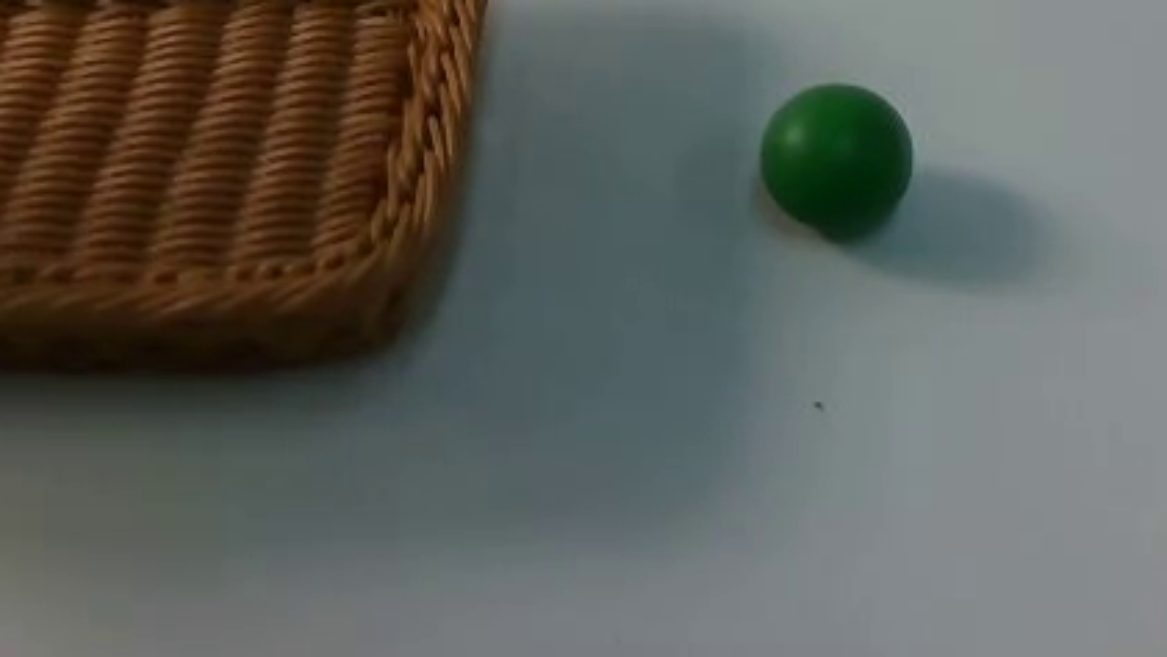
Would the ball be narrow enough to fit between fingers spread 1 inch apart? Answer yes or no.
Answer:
No
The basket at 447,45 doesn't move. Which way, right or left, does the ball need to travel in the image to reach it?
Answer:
Left
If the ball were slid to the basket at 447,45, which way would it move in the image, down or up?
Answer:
Up
